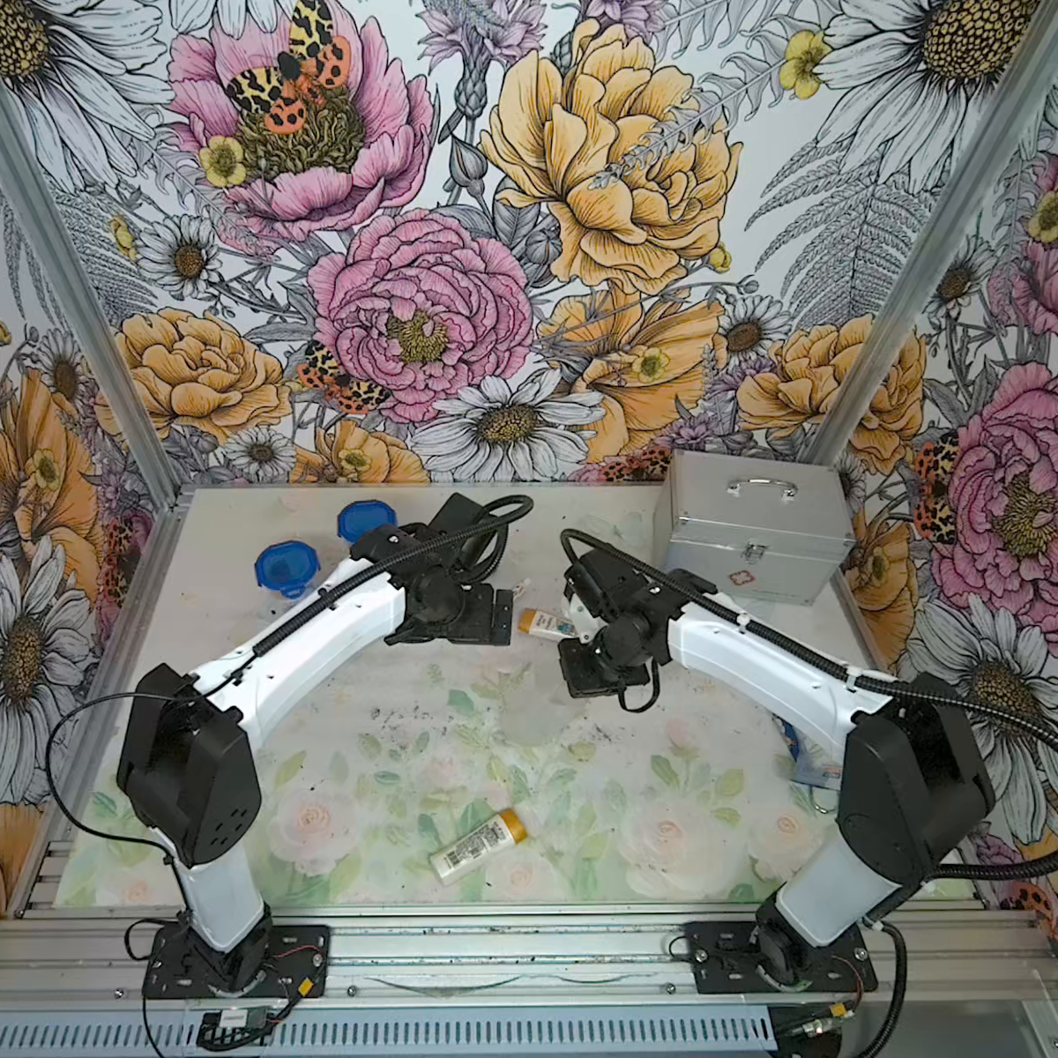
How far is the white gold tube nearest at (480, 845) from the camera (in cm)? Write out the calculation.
Edge pixels: (436, 870), (524, 820)
True size ≈ 12.3 cm
Apparent size = √((524 − 436)² + (870 − 820)²) = 101 px
Focal length ≈ 670 px
Depth = focal length × true size ÷ apparent size = 670 × 12.3 ÷ 101 = 81.6 cm
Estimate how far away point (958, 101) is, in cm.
80.3
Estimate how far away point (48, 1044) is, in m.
0.708
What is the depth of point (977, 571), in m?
0.872
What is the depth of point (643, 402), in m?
1.138
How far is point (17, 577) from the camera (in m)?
0.854
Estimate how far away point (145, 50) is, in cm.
75.9
